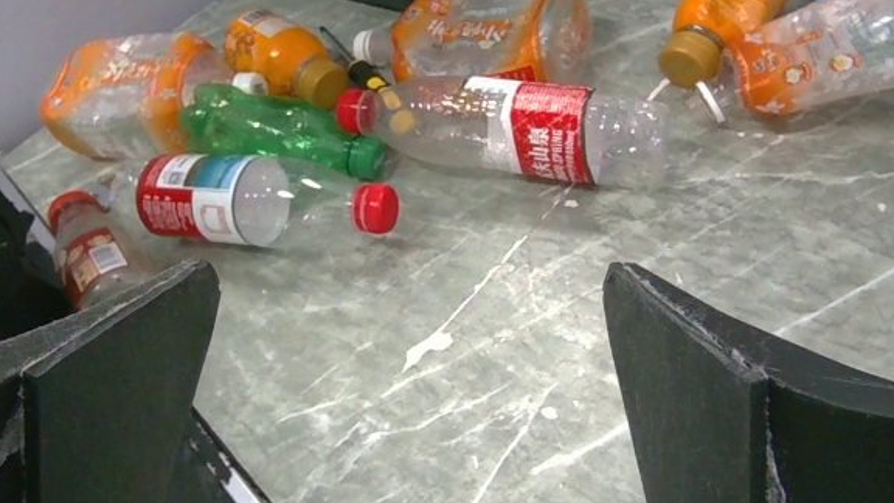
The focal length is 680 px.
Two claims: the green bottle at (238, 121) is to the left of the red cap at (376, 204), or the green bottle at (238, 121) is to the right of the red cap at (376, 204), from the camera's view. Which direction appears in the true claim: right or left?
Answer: left
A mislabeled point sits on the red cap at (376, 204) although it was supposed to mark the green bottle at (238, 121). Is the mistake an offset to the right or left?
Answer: right
